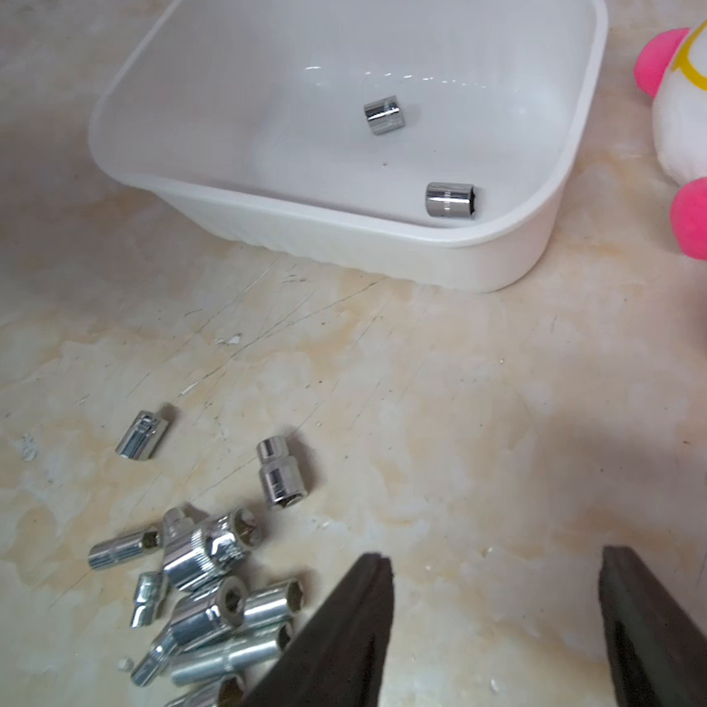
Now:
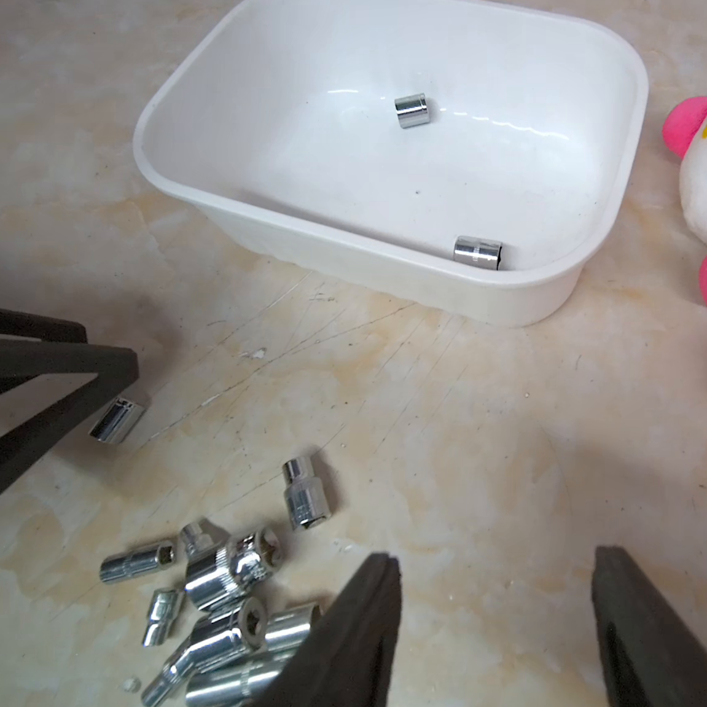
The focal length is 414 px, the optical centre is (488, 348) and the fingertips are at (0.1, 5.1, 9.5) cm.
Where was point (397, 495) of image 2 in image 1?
[372, 470]
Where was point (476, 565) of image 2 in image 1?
[452, 534]
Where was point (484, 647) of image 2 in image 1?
[463, 615]
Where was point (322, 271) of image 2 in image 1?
[293, 253]
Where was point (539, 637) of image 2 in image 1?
[518, 603]
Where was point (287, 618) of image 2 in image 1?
[266, 594]
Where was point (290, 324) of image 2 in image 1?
[264, 307]
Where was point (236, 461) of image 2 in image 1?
[216, 446]
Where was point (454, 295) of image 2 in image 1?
[424, 263]
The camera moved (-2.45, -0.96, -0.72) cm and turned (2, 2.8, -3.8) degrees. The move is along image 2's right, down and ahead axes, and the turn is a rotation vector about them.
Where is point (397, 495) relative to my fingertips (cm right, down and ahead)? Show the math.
Same point in image 1: (372, 470)
Lens distortion: small
Corrected for the turn = (372, 470) rotated by (-2, -2.8, 3.8) degrees = (340, 479)
Disparity in x = 340 - 397 = -57 px
Pixels from centre = 340 - 488 = -148 px
Depth = (focal length * move right - pixels from centre * move ahead) / disparity = (414 * (-2.45) - (-148) * (-0.72)) / (-57) = (-1014.3 - 106.56) / (-57) = -1120.86 / (-57) = 19.7 cm
Right of the camera ~ -4.3 cm
Down from the camera ~ 6.5 cm
From the fingertips = (right, down, depth) - fingertips = (-4.3, 6.5, 19.7) - (0.1, 5.1, 9.5) = (-4.4, 1.4, 10.2) cm
Is that point where the fingertips would close? no
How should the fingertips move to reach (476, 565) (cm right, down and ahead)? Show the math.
Same point in image 1: (452, 534)
Lens distortion: small
Corrected for the turn = (452, 534) rotated by (-2, -2.8, 3.8) degrees = (418, 549)
Disparity in x = 418 - 476 = -58 px
Pixels from centre = 418 - 488 = -70 px
Depth = (focal length * move right - pixels from centre * move ahead) / disparity = (414 * (-2.45) - (-70) * (-0.72)) / (-58) = (-1014.3 - 50.4) / (-58) = -1064.7 / (-58) = 18.4 cm
Right of the camera ~ -0.5 cm
Down from the camera ~ 9.0 cm
From the fingertips = (right, down, depth) - fingertips = (-0.5, 9.0, 18.4) - (0.1, 5.1, 9.5) = (-0.6, 3.9, 8.9) cm
Is that point where the fingertips would close? no
